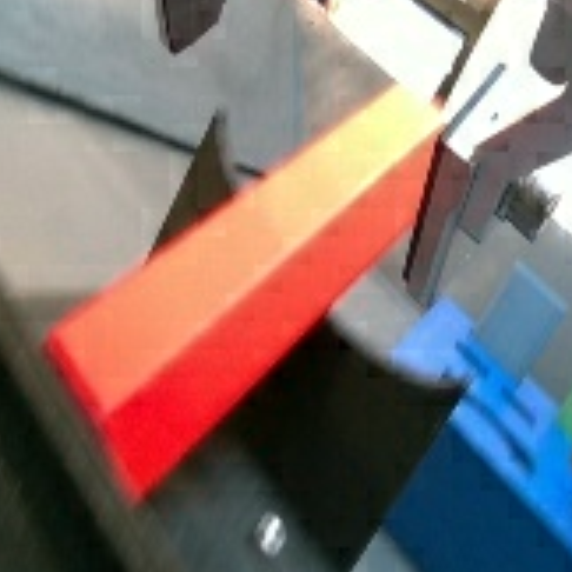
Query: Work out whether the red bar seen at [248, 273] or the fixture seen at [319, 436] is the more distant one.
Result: the fixture
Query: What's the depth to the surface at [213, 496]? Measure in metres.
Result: approx. 0.178 metres
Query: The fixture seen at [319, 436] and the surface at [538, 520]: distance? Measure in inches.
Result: approx. 3.9 inches
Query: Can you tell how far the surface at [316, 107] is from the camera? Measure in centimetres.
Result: approx. 66.6 centimetres
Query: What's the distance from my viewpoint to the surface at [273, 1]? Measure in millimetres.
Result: approx. 632 millimetres
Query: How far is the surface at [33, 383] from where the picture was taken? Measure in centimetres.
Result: approx. 11.5 centimetres
